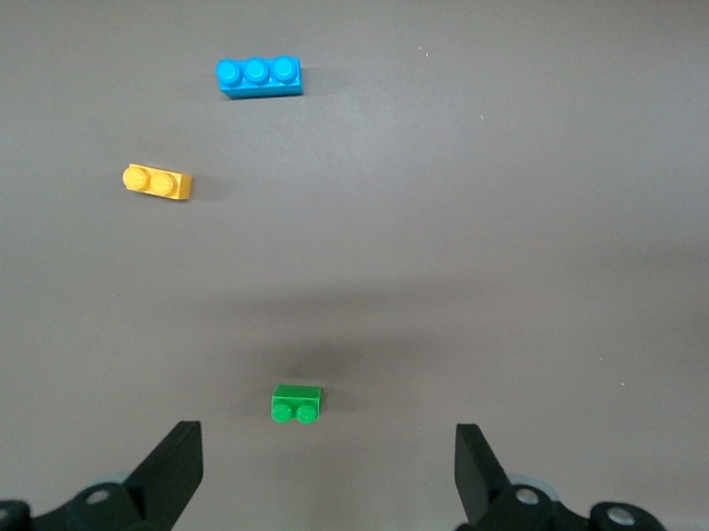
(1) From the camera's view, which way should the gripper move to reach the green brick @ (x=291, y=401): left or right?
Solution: Left.
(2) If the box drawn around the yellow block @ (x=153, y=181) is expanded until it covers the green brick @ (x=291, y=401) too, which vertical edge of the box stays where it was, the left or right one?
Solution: Left.
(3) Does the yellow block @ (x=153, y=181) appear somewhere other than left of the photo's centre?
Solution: No.
